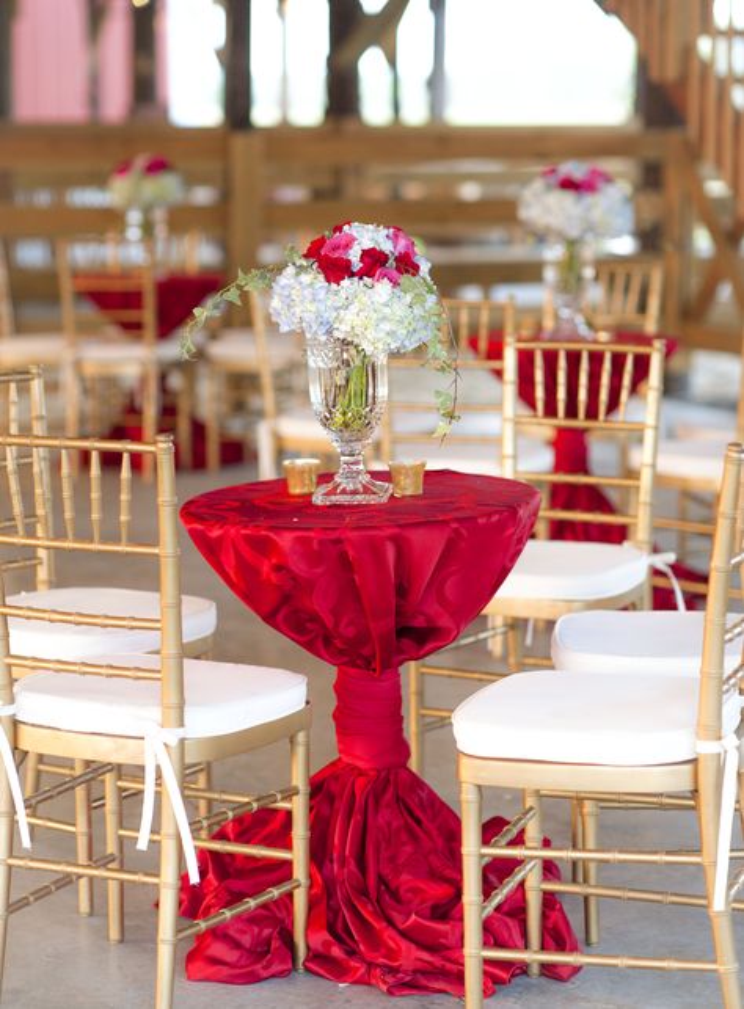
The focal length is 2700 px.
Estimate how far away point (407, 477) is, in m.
4.74
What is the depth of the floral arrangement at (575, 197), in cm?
875.0
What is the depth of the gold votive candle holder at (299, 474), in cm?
483.0
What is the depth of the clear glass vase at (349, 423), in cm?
476.8
